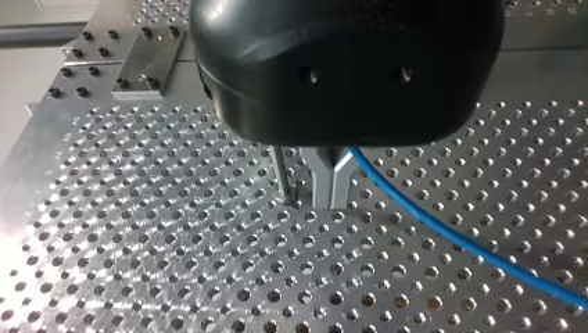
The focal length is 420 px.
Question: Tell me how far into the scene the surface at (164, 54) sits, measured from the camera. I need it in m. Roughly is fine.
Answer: Approximately 0.43 m.

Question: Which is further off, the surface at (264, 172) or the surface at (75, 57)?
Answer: The surface at (75, 57).

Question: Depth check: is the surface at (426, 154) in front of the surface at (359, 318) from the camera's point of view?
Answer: No.

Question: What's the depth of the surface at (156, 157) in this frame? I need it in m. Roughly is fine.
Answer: Approximately 0.35 m.

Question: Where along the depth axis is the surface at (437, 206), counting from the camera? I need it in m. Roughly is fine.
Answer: Approximately 0.30 m.

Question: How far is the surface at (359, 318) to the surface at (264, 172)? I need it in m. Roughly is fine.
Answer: Approximately 0.13 m.

